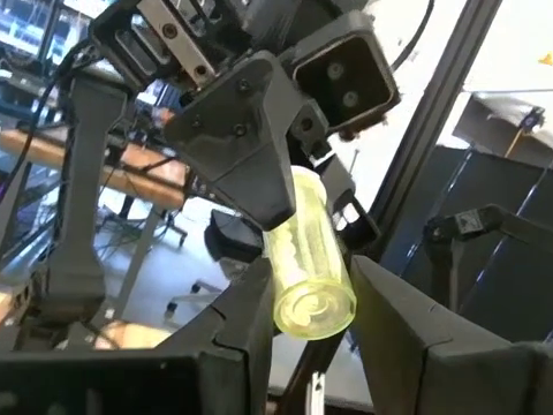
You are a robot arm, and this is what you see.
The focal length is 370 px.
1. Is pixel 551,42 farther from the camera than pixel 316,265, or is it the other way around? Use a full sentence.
From the camera's viewpoint, the farther of pixel 551,42 and pixel 316,265 is pixel 551,42.
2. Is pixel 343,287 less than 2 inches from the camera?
No.
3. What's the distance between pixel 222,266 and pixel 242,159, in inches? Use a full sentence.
Pixel 222,266 and pixel 242,159 sit about 80.9 inches from each other.
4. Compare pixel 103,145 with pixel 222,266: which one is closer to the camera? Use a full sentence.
Between pixel 103,145 and pixel 222,266, the one closer to the camera is pixel 103,145.
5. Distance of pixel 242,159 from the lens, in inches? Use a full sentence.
The range from the camera to pixel 242,159 is 5.8 inches.
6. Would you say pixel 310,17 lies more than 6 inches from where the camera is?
Yes.
